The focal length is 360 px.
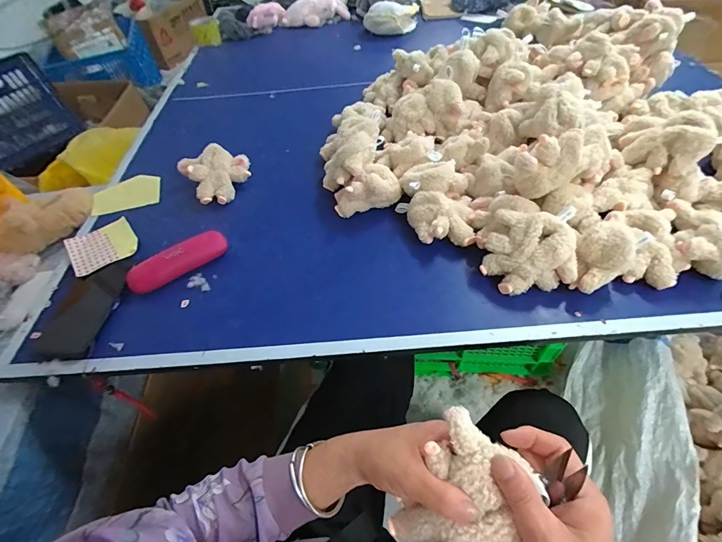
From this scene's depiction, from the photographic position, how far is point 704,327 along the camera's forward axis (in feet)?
1.49

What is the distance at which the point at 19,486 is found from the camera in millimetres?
449

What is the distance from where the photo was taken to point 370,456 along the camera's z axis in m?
0.32

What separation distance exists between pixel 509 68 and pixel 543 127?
0.616 ft

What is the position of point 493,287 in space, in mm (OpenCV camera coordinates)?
(192, 23, 515)

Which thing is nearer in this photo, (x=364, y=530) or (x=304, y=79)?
(x=364, y=530)

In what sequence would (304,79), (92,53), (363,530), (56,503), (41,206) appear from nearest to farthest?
(363,530) → (56,503) → (41,206) → (304,79) → (92,53)

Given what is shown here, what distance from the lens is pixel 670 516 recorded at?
623 mm

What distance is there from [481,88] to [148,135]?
2.432 ft

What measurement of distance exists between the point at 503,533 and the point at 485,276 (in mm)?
325

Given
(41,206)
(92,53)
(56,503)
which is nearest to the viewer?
(56,503)

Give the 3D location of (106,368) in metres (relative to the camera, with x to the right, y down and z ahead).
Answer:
(-0.330, 0.126, 0.462)

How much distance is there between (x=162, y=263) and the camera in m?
0.53

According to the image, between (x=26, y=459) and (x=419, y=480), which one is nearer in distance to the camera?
(x=419, y=480)

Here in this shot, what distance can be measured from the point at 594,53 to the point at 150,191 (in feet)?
2.91

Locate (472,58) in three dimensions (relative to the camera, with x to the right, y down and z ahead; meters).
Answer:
(0.220, -0.419, 0.703)

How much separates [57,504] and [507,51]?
108.5cm

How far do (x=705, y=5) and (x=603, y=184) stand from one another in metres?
1.26

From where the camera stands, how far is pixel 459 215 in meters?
0.55

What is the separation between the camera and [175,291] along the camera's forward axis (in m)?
0.54

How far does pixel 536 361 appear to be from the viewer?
89.2 centimetres

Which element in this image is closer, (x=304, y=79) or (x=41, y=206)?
(x=41, y=206)

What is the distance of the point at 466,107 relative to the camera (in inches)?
27.30
